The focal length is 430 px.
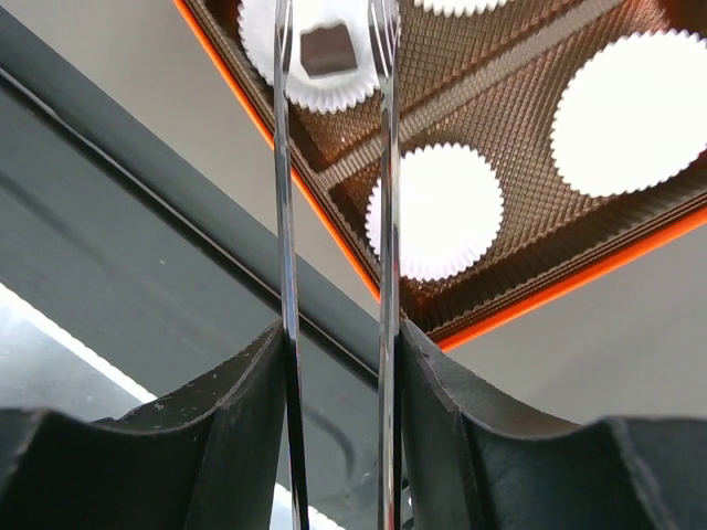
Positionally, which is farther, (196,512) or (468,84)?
(468,84)

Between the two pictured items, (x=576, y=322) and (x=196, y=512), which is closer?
(x=196, y=512)

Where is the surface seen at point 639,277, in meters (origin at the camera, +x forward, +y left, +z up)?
(0.264, -0.176, -0.006)

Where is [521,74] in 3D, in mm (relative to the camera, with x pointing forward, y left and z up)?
(224, -88, 101)

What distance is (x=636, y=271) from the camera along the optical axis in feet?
0.860

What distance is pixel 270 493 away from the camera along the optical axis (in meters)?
0.106

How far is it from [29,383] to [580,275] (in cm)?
38.4

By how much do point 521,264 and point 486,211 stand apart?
0.127 ft

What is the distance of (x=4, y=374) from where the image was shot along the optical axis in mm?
323

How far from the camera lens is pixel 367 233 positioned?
0.234 meters

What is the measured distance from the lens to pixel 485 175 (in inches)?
8.81

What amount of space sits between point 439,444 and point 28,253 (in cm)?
31.8

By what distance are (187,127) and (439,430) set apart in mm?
243

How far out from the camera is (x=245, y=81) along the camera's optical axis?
0.657ft

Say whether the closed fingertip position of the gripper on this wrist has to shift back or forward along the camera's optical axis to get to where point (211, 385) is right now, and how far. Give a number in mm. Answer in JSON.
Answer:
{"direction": "back", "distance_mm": 62}

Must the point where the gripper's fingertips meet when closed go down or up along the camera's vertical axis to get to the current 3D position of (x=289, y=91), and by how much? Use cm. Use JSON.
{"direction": "up", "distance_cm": 10.9}

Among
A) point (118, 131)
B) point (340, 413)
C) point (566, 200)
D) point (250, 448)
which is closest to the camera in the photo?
point (250, 448)

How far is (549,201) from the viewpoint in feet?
0.802

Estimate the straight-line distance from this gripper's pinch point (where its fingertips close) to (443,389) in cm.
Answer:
6.6

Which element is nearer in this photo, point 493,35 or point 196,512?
point 196,512

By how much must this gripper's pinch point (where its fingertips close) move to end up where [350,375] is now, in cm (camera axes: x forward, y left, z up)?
(15.6, -0.2, -5.5)

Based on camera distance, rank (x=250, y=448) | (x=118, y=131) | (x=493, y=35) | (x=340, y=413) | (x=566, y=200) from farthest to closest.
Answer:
(x=340, y=413) → (x=118, y=131) → (x=566, y=200) → (x=493, y=35) → (x=250, y=448)

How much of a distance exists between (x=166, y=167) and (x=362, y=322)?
0.163m

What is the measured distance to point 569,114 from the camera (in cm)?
21.1

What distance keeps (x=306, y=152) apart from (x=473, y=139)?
9.2cm

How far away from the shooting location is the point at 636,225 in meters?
0.211

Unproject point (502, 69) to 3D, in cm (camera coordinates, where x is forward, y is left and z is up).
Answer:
(19.1, -6.6, 8.9)
